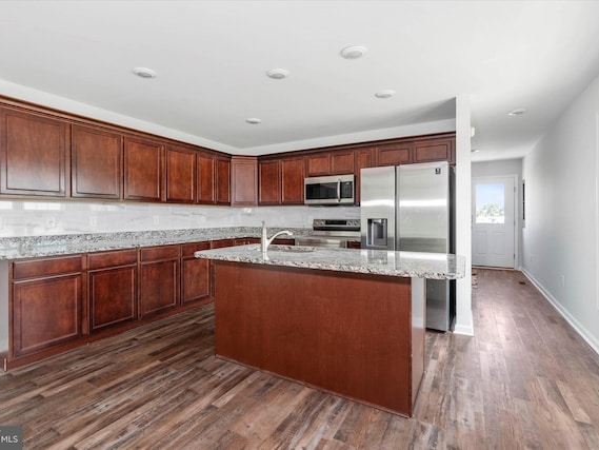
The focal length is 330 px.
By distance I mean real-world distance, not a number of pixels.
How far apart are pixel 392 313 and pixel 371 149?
291 cm

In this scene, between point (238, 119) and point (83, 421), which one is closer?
point (83, 421)

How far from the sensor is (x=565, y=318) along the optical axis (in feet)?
13.0

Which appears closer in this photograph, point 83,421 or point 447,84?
point 83,421

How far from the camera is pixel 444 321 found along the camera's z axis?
11.7 ft

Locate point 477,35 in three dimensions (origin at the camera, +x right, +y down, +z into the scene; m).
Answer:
(1.21, -1.29, 2.28)

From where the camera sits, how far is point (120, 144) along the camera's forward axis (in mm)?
3514

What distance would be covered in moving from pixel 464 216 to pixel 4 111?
4.32m

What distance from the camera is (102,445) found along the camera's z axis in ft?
5.53

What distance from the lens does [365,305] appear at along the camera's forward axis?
6.95 feet

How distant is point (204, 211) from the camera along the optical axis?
5.15 meters

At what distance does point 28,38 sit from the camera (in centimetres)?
218

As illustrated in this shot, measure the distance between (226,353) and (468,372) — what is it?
1.94m

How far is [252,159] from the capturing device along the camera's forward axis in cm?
537

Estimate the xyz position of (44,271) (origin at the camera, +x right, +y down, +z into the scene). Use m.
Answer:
(-2.13, 0.39, 2.65)

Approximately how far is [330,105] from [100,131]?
246 cm

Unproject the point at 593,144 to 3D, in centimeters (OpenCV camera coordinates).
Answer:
(273, -75, 317)

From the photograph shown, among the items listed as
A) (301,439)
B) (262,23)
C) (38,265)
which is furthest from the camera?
(38,265)

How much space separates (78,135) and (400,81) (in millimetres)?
3123

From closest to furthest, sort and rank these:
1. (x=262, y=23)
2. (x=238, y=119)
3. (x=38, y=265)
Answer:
(x=262, y=23)
(x=38, y=265)
(x=238, y=119)

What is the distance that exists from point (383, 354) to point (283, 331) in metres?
0.75

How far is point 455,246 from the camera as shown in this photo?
3.71m
